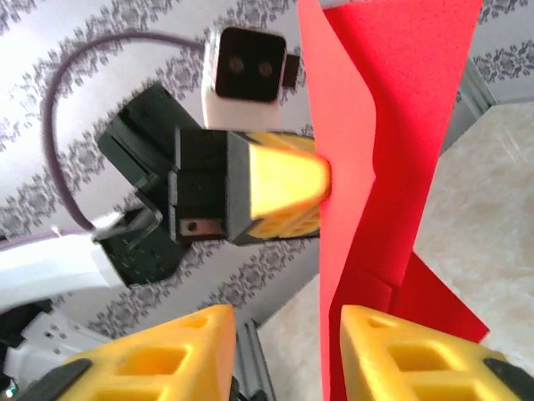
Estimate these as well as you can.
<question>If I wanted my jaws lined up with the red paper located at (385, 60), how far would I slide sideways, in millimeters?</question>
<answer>34 to the right</answer>
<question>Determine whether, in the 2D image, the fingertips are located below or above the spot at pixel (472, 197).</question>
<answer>below</answer>
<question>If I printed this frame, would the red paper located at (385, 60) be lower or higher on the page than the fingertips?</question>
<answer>higher</answer>
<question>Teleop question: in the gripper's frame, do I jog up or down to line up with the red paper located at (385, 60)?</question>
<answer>up</answer>
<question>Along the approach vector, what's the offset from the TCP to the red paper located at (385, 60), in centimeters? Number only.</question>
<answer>5.9</answer>
